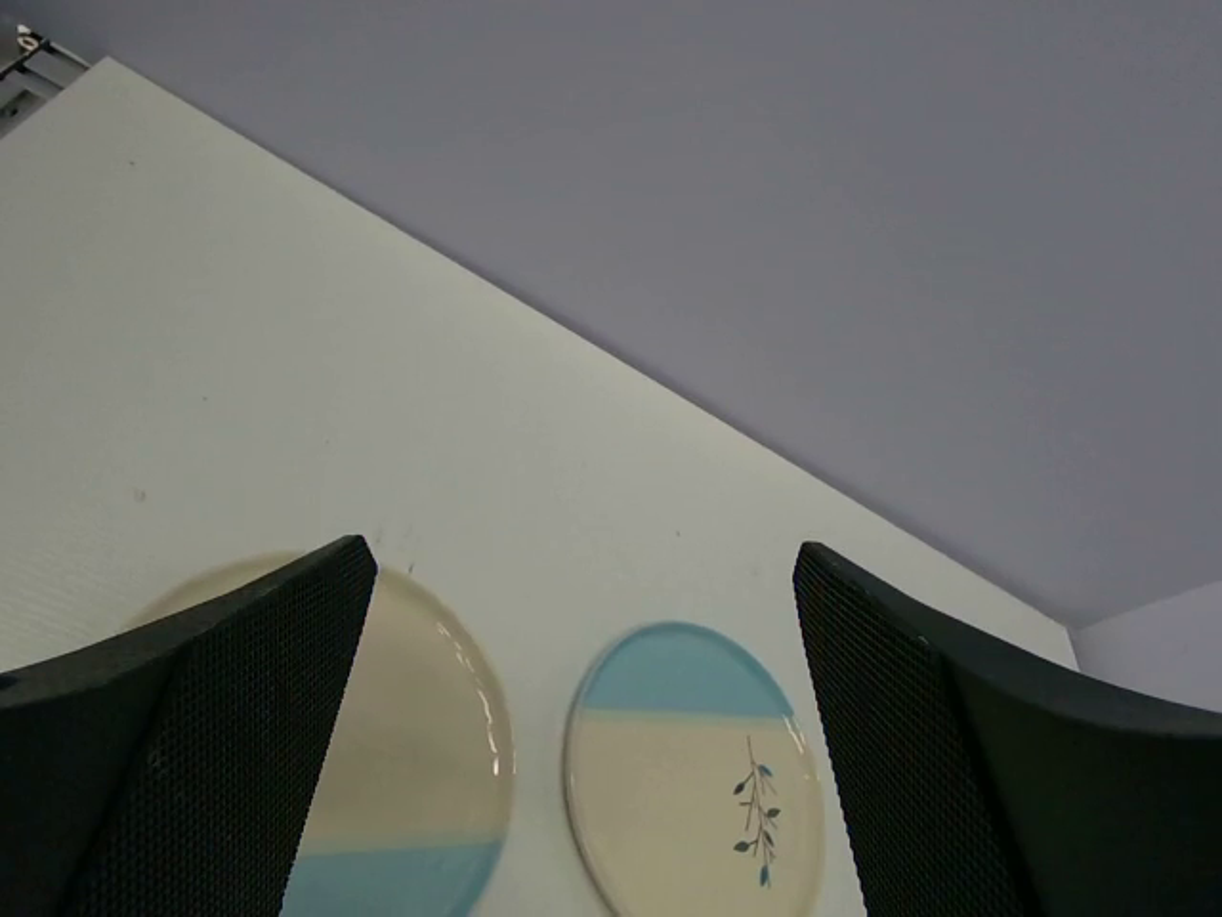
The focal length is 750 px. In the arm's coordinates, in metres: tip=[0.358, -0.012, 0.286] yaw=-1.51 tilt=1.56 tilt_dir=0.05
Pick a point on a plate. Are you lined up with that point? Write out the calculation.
Plate: pixel (694, 797)
Where the gripper would land, going straight down: (247, 816)
Offset right in the picture ~ 0.257 m
Offset up in the picture ~ 0.049 m
Picture right, in the arm's axes = (cos(yaw), sin(yaw)) = (cos(-1.51), sin(-1.51)) = (0.061, -0.998)
Picture up, in the arm's axes = (-sin(yaw), cos(yaw)) = (0.998, 0.061)
Move = offset right * picture right + offset up * picture up = 0.257 * (0.061, -0.998) + 0.049 * (0.998, 0.061) = (0.065, -0.253) m
Goal = tip + move = (0.358, -0.012) + (0.065, -0.253) = (0.423, -0.265) m
Length of the move = sqrt(0.065**2 + (-0.253)**2) = 0.261 m
Lined up (within 0.02 m)? 0.261 >= 0.02, so no
